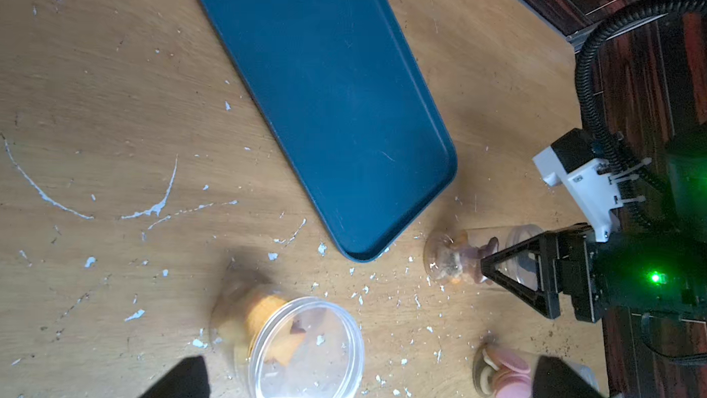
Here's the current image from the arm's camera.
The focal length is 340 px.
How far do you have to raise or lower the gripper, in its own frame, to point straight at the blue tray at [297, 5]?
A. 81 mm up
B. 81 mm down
A.

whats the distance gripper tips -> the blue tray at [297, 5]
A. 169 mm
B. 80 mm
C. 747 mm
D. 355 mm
D.

